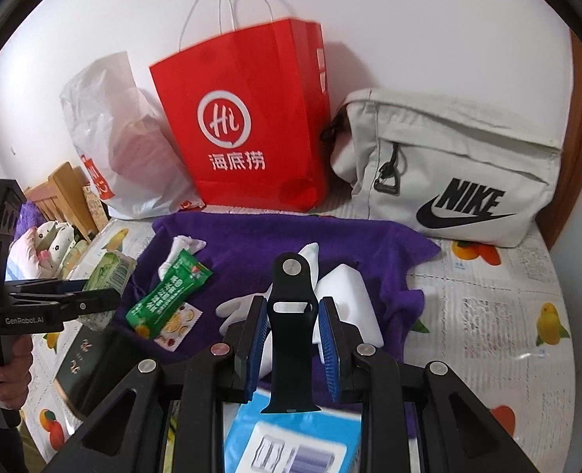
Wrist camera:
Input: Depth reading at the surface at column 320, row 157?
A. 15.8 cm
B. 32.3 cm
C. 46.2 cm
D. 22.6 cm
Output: B
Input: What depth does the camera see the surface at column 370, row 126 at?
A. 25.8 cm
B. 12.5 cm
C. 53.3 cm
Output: A
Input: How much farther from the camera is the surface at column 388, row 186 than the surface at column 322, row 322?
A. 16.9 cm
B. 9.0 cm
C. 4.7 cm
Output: A
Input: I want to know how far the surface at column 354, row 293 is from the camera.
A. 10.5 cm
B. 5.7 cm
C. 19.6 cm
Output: C
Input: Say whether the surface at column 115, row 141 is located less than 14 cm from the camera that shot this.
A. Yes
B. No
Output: B
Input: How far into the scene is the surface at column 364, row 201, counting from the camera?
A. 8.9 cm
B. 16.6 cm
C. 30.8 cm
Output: C
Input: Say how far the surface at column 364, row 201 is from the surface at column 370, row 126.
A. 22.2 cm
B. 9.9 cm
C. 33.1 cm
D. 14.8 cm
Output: B
